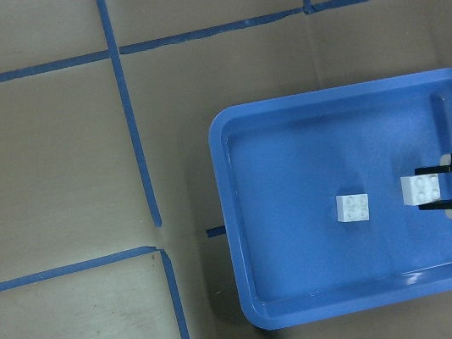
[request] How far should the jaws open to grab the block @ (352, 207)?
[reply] Around 3.6 centimeters
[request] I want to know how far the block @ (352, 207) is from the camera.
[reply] Around 47.6 centimeters
